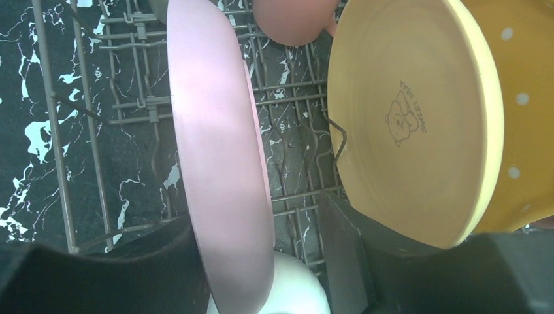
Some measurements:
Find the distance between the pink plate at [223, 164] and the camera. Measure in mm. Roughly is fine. 83 millimeters.
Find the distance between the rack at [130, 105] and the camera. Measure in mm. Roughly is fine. 269 millimeters.
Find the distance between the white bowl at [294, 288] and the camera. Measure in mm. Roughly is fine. 237 millimeters.
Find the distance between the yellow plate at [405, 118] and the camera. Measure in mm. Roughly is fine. 209 millimeters.
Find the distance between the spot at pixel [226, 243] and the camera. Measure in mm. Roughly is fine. 85 millimeters.
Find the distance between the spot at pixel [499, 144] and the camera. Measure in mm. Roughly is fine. 121 millimeters.
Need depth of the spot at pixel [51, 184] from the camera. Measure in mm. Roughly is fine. 262 millimeters.
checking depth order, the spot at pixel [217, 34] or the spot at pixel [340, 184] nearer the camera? The spot at pixel [217, 34].
